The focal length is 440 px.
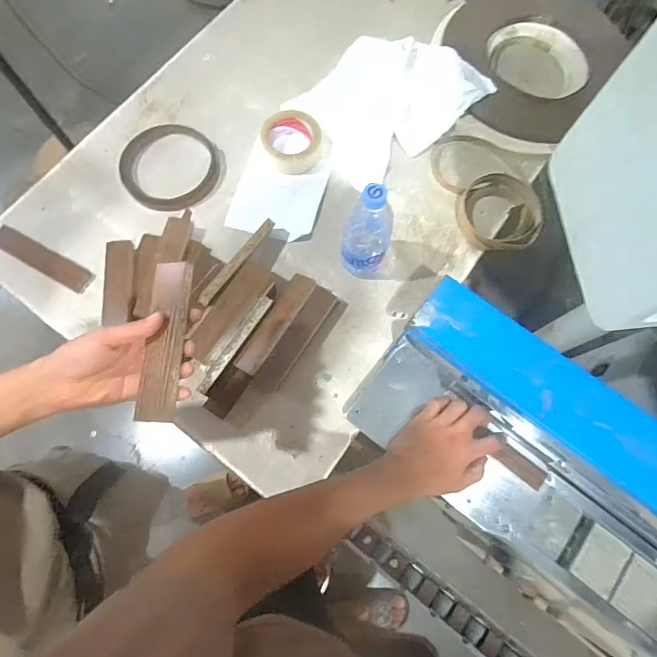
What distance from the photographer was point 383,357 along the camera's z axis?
2.198 feet

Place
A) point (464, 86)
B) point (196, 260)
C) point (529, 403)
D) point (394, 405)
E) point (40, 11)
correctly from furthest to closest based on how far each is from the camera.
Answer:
point (40, 11), point (464, 86), point (196, 260), point (394, 405), point (529, 403)

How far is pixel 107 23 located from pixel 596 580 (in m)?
2.61

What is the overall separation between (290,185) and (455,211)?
11.55 inches

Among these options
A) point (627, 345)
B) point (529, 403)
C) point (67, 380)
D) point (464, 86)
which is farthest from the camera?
point (627, 345)

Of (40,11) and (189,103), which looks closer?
(189,103)

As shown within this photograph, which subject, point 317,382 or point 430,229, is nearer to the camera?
point 317,382

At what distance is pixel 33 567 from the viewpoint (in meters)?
0.45

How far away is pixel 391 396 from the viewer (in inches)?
25.42

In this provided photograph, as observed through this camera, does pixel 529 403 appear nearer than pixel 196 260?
Yes

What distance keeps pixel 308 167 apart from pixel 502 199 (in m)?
0.34

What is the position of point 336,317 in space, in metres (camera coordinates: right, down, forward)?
(0.012, -0.018, 0.696)

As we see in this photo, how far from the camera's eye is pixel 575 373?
0.56 meters

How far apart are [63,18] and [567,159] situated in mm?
2518

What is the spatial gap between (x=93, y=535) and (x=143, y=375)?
10.29 inches

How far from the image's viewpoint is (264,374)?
0.65m

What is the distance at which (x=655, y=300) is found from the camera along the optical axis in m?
0.35

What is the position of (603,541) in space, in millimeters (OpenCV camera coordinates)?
(374, 289, 590)

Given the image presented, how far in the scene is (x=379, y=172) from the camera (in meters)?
0.78

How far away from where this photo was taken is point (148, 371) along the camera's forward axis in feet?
1.50

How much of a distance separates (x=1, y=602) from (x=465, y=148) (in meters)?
0.90

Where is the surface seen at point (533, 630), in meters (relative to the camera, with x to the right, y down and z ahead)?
(0.678, 0.998, 1.438)

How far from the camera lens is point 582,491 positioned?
60.2cm
